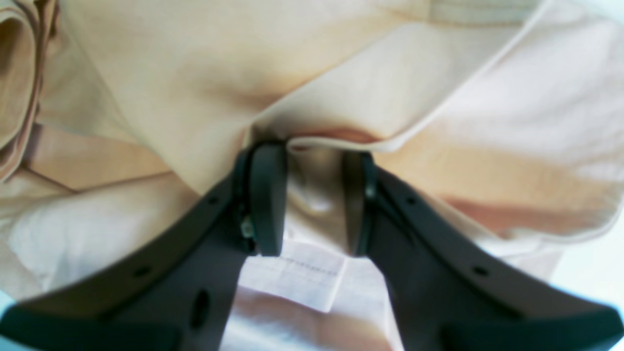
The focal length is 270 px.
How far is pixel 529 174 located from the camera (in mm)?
140

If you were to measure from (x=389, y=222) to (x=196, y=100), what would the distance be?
0.115m

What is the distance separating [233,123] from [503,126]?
0.452 feet

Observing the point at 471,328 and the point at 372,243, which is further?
the point at 372,243

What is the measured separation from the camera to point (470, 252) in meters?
0.062

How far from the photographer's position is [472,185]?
144 mm

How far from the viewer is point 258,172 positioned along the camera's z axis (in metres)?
0.087

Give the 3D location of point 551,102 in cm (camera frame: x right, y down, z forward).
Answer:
(11.8, -3.6, 13.0)

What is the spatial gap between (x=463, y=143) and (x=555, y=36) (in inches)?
2.37

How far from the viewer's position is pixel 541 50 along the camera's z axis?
123 millimetres

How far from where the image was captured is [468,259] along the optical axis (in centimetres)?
6.0

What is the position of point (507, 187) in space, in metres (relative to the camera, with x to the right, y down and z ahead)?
(0.105, 0.007, 0.143)

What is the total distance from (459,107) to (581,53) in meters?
0.058

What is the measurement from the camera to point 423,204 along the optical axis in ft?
0.264

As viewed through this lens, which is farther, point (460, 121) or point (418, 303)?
point (460, 121)

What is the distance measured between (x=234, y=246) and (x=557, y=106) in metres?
0.163

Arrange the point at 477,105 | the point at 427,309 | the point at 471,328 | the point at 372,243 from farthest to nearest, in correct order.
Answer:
the point at 477,105, the point at 372,243, the point at 427,309, the point at 471,328

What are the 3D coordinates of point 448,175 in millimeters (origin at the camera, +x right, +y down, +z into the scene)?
(73, 0, 143)

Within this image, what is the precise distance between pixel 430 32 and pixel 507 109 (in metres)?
0.054

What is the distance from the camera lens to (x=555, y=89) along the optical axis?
0.128m

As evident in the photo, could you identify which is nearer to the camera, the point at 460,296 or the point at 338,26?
the point at 460,296

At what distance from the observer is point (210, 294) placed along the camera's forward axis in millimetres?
73

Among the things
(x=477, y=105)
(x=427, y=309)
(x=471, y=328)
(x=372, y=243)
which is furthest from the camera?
(x=477, y=105)
